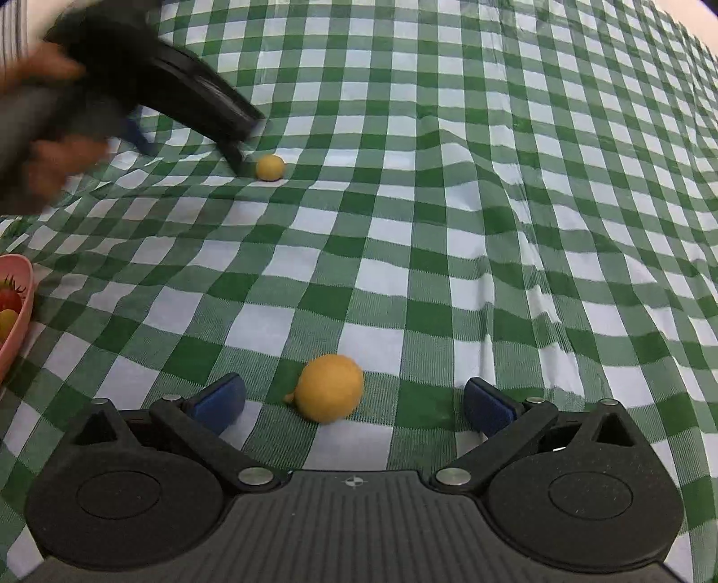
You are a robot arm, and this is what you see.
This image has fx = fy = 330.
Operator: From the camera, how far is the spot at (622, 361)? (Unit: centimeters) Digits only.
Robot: 15.6
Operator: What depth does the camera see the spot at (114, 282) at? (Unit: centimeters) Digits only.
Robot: 19.8
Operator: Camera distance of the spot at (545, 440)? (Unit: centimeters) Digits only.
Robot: 7.5
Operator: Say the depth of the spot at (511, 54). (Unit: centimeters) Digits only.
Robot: 32.8
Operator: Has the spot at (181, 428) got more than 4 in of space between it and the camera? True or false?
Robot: false
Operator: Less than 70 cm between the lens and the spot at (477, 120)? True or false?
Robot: true
